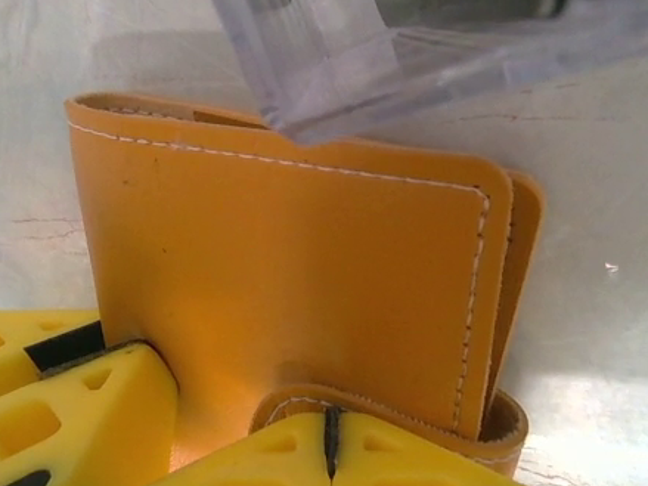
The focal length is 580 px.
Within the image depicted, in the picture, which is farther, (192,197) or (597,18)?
(192,197)

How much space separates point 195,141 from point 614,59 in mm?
59

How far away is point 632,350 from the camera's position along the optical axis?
0.091 metres

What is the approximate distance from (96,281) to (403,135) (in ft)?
0.213

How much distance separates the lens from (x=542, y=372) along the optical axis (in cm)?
9.9

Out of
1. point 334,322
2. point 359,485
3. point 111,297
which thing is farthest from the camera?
point 111,297

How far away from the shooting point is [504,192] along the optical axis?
0.070 metres

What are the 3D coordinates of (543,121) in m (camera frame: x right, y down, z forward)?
(0.031, -0.017, 0.080)

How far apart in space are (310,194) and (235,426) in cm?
5.3

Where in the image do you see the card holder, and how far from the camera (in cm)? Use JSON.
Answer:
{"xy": [298, 269], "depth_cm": 8.9}

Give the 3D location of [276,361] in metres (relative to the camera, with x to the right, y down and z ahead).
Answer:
(-0.008, 0.020, 0.099)

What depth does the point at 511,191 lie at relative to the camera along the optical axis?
70mm

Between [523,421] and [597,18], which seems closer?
[597,18]

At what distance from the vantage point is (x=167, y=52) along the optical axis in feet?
0.316

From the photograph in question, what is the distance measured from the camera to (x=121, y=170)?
0.095m

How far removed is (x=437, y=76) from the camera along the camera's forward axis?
8.2 cm

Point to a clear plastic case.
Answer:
[344,31]

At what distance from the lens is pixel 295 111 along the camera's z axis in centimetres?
9.2

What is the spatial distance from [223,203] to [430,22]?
0.131 feet
